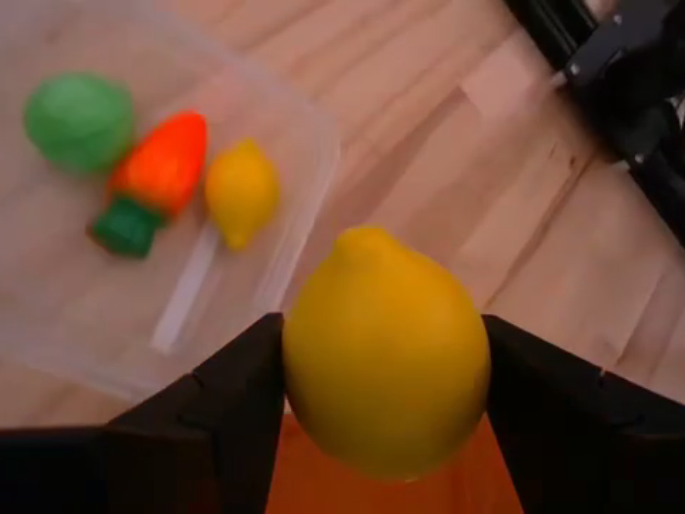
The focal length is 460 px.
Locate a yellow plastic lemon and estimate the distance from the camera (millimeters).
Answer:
(383,347), 87 millimeters

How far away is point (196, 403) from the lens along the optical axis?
2.55 inches

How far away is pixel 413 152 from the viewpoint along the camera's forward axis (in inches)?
14.29

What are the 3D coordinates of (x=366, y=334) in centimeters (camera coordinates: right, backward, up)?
(0.4, -8.8, -1.5)

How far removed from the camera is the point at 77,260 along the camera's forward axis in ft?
0.81

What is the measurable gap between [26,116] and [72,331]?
109 millimetres

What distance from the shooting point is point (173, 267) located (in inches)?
10.51

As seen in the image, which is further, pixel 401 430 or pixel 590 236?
pixel 590 236

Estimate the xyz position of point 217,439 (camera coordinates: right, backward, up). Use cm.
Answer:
(-1.7, -6.2, -2.5)

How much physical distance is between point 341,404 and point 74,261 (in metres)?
0.21

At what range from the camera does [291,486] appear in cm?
27.0

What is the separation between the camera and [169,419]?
60 millimetres

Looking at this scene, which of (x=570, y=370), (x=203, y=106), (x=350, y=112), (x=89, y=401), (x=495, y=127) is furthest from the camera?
(x=495, y=127)

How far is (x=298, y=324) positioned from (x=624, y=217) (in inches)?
18.66

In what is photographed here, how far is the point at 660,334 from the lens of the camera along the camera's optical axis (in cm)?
45.3

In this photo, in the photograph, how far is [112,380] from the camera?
24.5 cm

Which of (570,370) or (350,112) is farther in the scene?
(350,112)

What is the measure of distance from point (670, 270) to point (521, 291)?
8.73 inches
